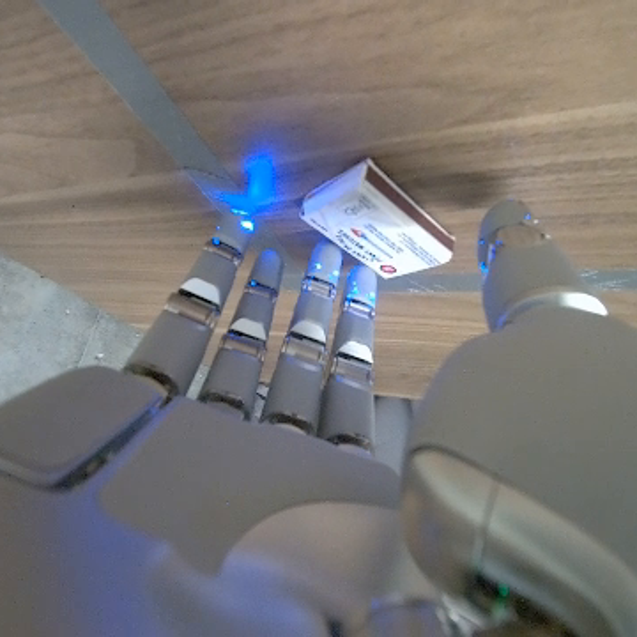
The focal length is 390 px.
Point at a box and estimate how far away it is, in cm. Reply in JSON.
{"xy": [360, 209], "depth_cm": 14.7}
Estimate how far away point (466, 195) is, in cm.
14.9
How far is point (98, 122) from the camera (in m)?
0.152
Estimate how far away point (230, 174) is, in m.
0.164
